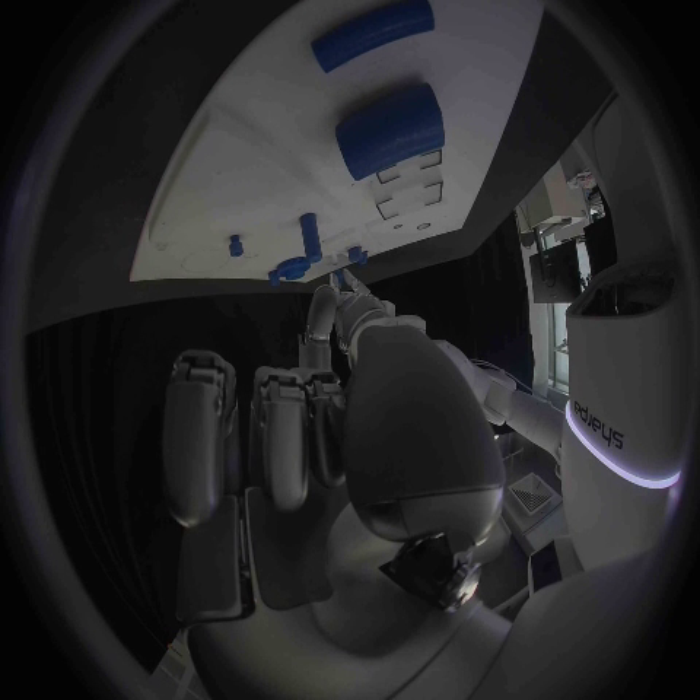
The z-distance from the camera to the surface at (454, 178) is 17 cm.
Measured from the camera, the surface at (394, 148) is 9 cm away.
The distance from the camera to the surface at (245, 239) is 17 cm.
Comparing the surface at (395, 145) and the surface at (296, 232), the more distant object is the surface at (296, 232).
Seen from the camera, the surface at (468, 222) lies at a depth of 31 cm.
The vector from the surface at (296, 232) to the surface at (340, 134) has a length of 12 cm.
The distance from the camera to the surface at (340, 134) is 9 cm.
